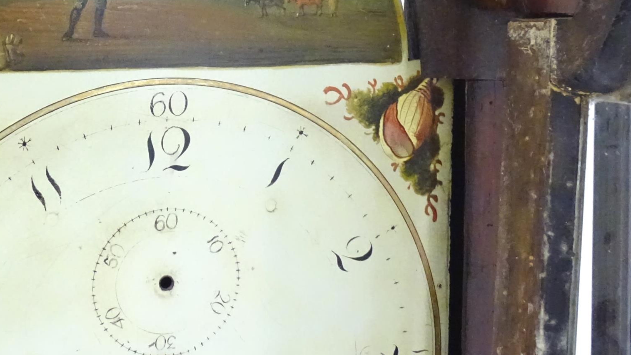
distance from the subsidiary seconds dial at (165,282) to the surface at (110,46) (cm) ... 13.2
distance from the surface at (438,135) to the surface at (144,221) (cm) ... 17.5
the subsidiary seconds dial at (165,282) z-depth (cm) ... 77.3
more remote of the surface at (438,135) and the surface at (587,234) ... surface at (438,135)
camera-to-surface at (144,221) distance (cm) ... 76.8
